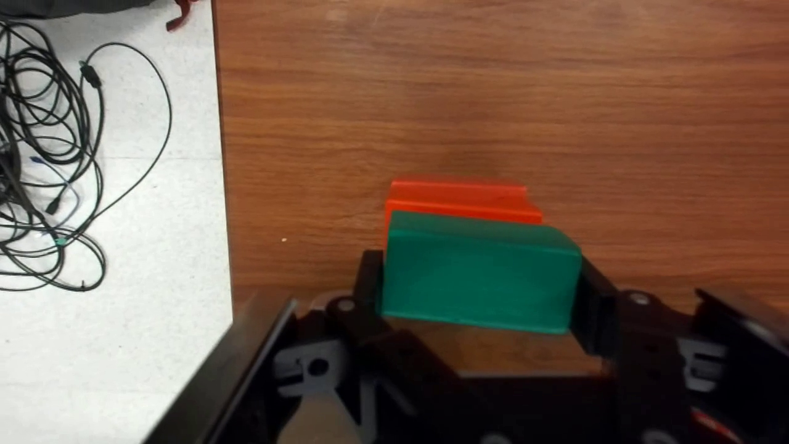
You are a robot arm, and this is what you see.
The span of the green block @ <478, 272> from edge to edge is 38 millimetres.
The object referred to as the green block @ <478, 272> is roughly 63 millimetres long.
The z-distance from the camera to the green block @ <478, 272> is 154 millimetres.
